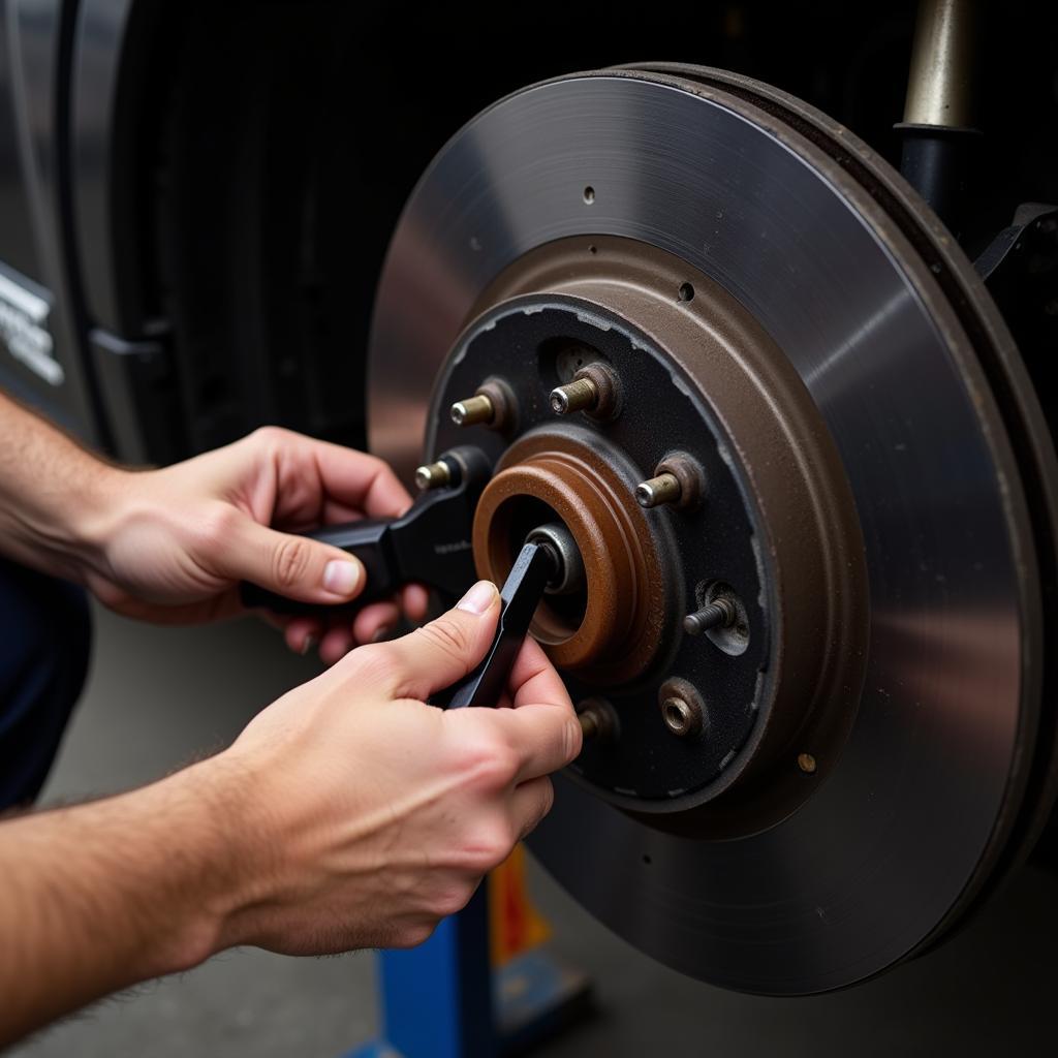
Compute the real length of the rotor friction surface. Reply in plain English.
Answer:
Looks like 32.0 cm.
